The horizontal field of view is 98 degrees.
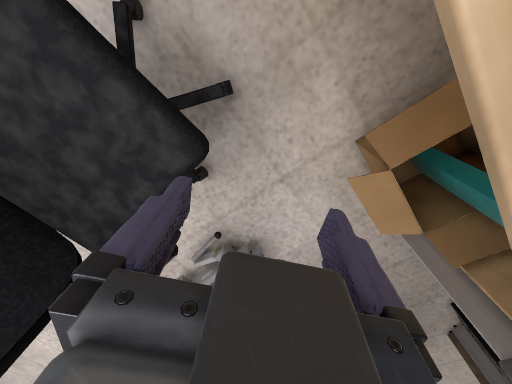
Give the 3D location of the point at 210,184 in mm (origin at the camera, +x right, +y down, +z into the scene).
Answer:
(-214, -35, 1052)

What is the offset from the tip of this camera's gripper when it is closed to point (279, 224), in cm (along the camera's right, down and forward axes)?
(11.9, 15.4, 98.6)

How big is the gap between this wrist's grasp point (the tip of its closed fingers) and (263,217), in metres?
0.978

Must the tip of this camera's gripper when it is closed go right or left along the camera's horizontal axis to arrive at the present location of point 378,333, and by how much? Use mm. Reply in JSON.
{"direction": "right", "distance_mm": 36}

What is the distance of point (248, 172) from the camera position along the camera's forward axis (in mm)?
1013

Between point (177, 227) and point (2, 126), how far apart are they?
56.7 cm

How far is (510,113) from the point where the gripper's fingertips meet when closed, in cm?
23.2

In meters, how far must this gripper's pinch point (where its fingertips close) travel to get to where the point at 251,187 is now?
0.893

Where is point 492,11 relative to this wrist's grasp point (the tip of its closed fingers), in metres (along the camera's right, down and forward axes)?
(0.167, -0.142, 0.002)

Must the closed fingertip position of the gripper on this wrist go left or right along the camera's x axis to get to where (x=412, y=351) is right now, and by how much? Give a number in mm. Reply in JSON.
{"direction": "right", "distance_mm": 44}

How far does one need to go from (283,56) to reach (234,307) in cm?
90.9

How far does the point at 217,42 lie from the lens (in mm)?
782

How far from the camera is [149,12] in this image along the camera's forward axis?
29.54 inches

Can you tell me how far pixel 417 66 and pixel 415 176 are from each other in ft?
1.440

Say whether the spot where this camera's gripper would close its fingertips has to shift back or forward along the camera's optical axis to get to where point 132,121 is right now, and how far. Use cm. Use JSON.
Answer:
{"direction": "forward", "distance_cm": 26.6}

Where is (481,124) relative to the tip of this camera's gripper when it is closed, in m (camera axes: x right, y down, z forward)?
(0.206, -0.075, 0.048)

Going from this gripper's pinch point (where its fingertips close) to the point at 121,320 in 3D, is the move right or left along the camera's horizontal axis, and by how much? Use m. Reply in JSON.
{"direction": "left", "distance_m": 0.035}

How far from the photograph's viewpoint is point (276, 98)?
86.0 centimetres

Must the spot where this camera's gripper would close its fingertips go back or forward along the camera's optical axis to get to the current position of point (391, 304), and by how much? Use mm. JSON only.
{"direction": "back", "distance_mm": 67}

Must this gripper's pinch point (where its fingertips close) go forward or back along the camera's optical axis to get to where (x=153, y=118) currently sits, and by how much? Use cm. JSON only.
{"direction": "forward", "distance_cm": 26.2}
